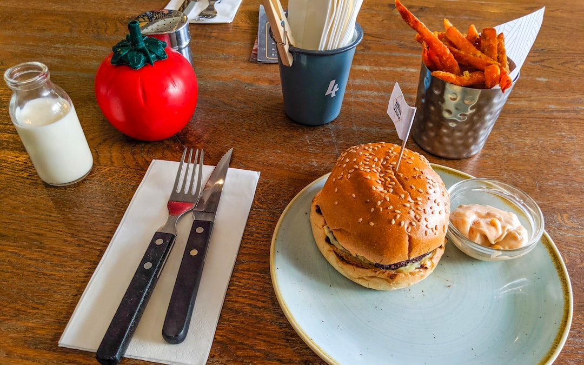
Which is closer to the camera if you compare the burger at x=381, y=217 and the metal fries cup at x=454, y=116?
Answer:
The burger.
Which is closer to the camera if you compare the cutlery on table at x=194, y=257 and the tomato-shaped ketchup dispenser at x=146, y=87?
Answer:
The cutlery on table.
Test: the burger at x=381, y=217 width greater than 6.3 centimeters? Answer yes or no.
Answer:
Yes.
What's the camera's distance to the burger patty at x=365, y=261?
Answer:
41.7 centimeters.
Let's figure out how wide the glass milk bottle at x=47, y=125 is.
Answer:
5.1 centimeters.
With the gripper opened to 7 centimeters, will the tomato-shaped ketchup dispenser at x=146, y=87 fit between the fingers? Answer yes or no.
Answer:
No.
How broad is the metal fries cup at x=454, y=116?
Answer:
8.8 centimeters.
